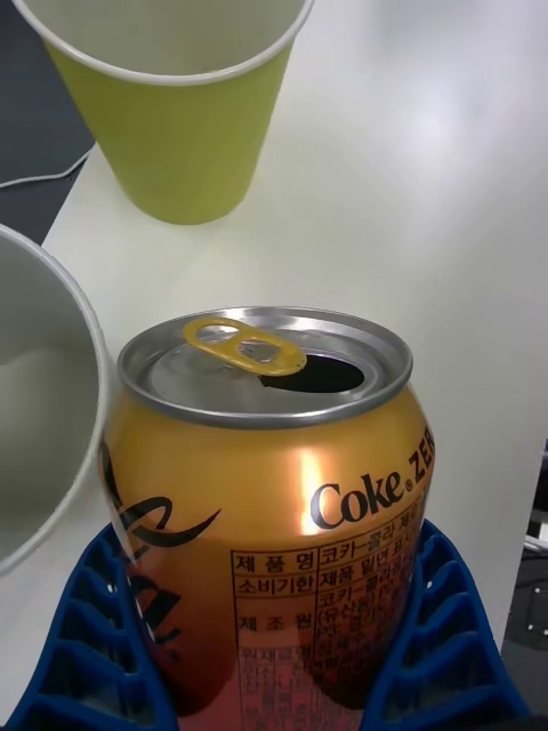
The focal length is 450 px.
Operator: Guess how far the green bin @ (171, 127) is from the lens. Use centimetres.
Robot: roughly 32.5 cm
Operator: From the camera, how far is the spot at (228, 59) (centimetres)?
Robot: roughly 45.2 cm
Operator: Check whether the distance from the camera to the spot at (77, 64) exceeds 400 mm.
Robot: no
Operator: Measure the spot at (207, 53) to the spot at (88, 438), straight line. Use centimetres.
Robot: roughly 40.9 cm
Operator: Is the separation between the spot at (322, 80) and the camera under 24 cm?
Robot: no
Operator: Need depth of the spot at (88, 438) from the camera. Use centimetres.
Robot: roughly 43.6 cm
